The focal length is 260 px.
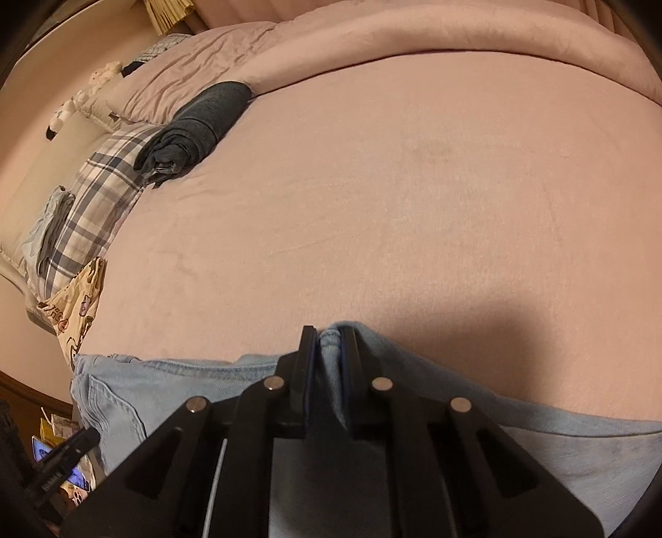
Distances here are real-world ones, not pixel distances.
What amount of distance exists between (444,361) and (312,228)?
0.112m

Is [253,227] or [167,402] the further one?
[253,227]

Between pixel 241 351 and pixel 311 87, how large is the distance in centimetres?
37.9

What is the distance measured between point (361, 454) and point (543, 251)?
12.7 cm

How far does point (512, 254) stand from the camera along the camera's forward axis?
10.3 cm

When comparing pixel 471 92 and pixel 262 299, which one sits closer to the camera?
pixel 262 299

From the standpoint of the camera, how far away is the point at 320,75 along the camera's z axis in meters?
0.345

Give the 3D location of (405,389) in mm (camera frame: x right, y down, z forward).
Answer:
(23, 37, 71)

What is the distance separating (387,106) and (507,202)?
0.529 ft

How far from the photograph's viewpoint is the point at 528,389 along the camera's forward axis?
0.074 meters

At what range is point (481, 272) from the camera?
10.7 cm

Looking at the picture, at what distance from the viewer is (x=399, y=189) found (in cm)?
15.1

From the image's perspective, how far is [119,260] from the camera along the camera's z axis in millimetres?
332

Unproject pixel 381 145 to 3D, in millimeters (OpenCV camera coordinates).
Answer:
(39, -98, 180)

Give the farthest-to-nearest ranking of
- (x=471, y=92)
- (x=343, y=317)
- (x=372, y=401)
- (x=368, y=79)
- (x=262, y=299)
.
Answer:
(x=368, y=79) → (x=471, y=92) → (x=262, y=299) → (x=343, y=317) → (x=372, y=401)

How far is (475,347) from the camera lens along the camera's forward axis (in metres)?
0.094

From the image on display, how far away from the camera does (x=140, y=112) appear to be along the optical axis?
1.651 feet

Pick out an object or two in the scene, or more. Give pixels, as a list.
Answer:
- pants (538, 447)
